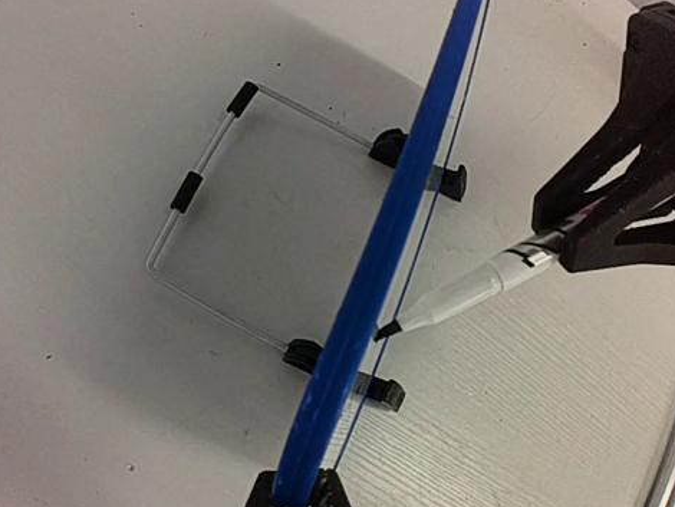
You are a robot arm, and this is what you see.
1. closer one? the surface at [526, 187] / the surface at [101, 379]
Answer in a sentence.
When the surface at [526, 187] and the surface at [101, 379] are compared by distance to the camera, the closer is the surface at [101, 379].
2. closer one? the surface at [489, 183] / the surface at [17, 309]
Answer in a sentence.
When the surface at [489, 183] and the surface at [17, 309] are compared by distance to the camera, the closer is the surface at [17, 309].
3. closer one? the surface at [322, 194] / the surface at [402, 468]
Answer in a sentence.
When the surface at [322, 194] and the surface at [402, 468] are compared by distance to the camera, the closer is the surface at [402, 468].
